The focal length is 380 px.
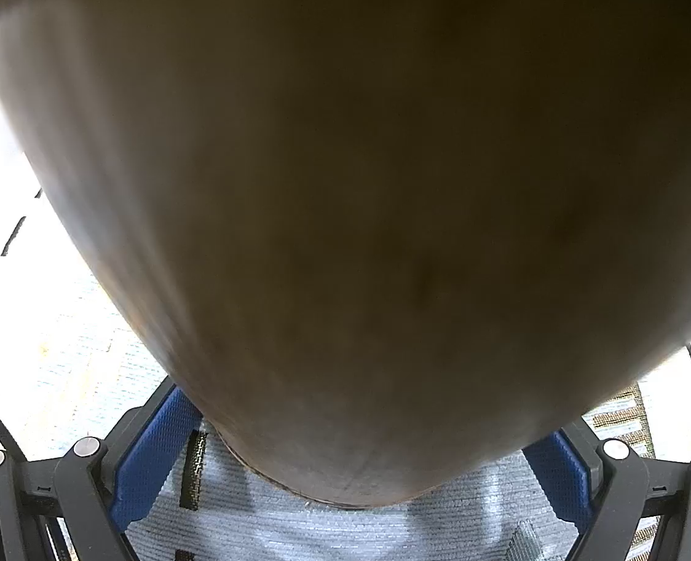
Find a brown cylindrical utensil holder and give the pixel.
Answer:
(384,158)

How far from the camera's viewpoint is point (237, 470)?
11.3 cm

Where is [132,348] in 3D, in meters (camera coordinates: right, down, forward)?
(-0.083, 0.027, 0.130)

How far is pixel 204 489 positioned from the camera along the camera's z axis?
0.349 ft

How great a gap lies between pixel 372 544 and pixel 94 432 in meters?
0.103

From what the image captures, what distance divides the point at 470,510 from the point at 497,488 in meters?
0.013

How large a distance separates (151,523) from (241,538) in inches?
1.19

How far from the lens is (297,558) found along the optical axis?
95mm

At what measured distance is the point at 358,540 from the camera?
10.1 centimetres

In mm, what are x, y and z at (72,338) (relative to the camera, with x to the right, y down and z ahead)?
(-116, 26, 130)

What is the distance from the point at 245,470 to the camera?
11.3 centimetres

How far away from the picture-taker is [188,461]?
11.2cm

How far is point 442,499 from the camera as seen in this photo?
0.362 feet

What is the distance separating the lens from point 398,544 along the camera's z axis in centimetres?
10.0

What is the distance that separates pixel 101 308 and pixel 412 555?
0.152 metres
